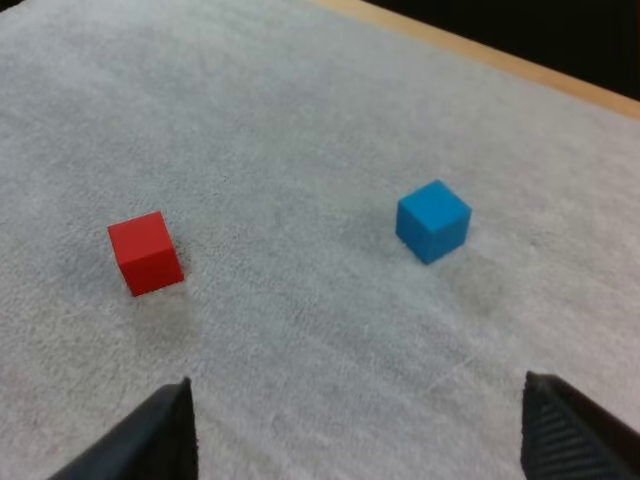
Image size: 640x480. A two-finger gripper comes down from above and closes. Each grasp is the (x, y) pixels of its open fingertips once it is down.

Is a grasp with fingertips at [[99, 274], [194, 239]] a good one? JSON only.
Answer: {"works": true}

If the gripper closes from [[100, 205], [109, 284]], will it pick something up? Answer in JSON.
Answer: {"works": false, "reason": "slips"}

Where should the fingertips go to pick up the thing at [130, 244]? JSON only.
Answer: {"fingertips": [[108, 276], [189, 249]]}

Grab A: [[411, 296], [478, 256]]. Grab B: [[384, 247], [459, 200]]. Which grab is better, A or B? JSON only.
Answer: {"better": "B", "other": "misses"}

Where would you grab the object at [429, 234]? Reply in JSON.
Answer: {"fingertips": [[394, 206], [464, 261]]}

